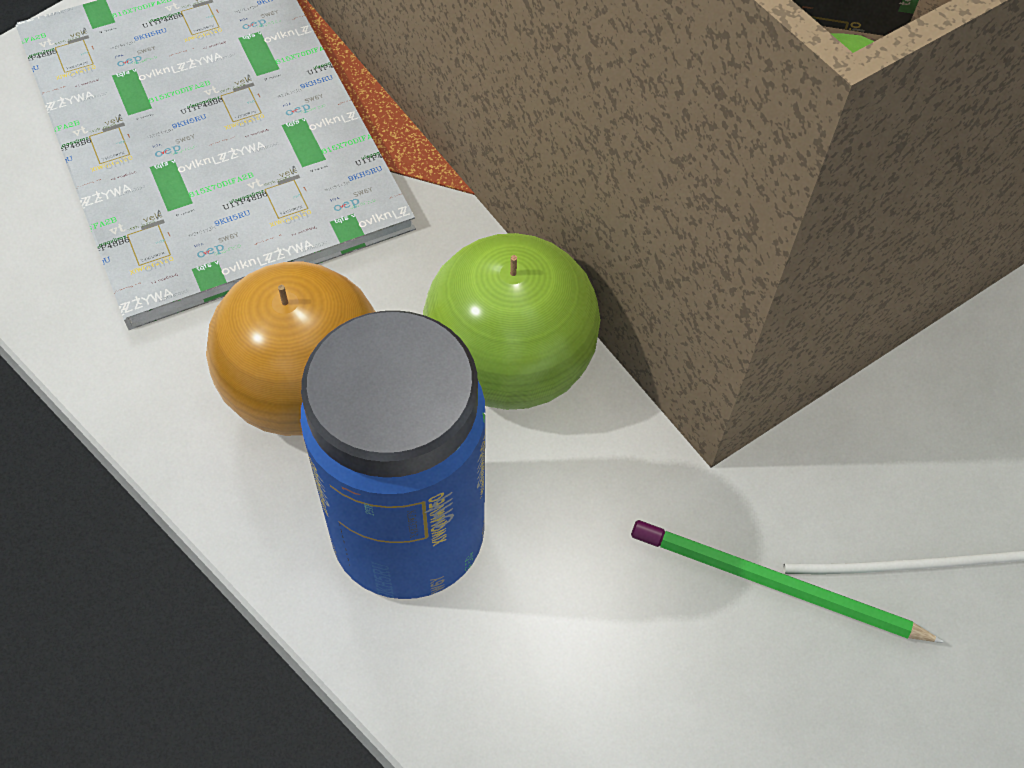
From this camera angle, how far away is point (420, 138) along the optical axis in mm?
589

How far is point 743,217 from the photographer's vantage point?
1.260 ft

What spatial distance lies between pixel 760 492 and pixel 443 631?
144 millimetres

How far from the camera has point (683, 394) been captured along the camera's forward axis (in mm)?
486

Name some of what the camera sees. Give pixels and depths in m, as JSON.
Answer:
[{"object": "book", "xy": [207, 144], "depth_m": 0.572}]

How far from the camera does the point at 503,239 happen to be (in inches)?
18.88

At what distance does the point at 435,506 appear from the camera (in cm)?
39.6

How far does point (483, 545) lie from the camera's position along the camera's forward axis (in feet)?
1.57

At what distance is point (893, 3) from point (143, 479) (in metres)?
0.44

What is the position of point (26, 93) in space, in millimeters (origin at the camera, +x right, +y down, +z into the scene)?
(-246, -147, 600)

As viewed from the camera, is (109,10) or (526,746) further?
(109,10)

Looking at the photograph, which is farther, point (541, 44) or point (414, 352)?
point (541, 44)

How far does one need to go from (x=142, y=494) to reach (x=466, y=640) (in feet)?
0.48

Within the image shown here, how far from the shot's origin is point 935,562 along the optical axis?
475 mm

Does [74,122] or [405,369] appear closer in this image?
[405,369]

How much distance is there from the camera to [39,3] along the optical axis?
1.61m

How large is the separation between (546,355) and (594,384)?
0.06m

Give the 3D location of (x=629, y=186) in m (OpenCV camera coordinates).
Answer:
(0.043, -0.073, 0.438)
